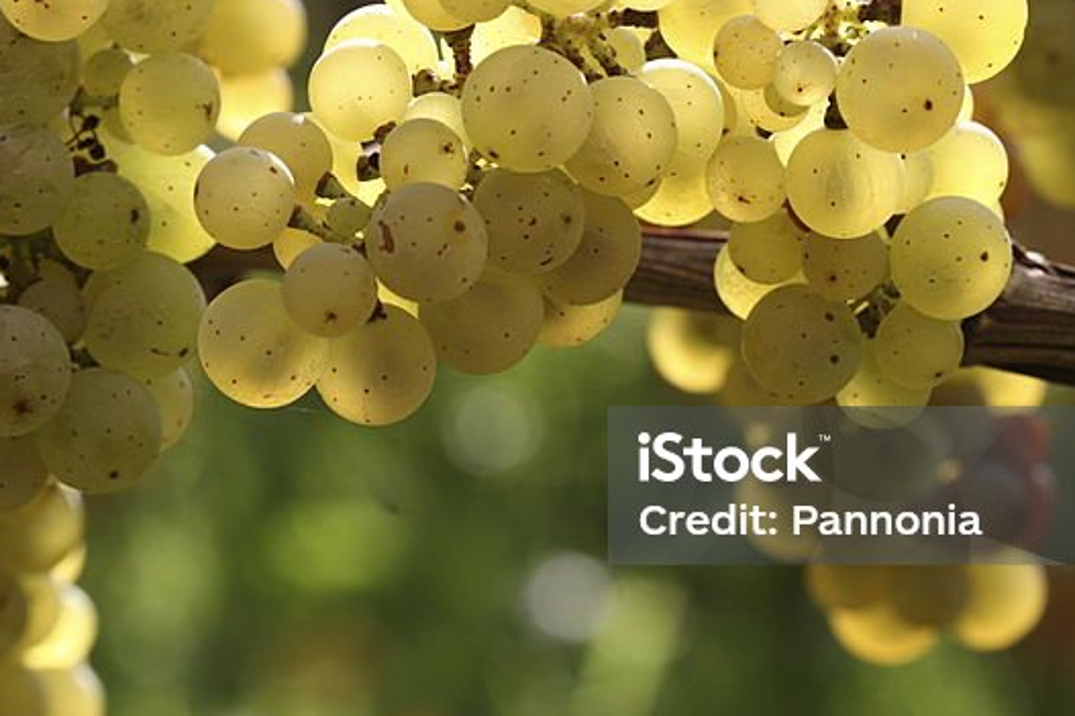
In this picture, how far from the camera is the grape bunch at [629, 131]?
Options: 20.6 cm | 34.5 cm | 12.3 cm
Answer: 34.5 cm
